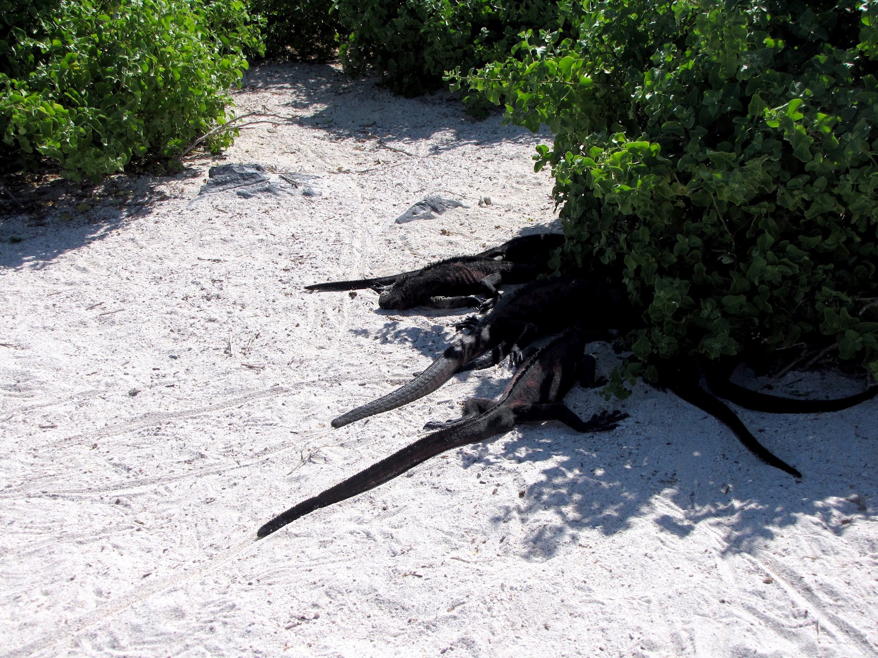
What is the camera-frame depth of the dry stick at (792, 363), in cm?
394.1
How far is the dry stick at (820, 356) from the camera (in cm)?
386.3
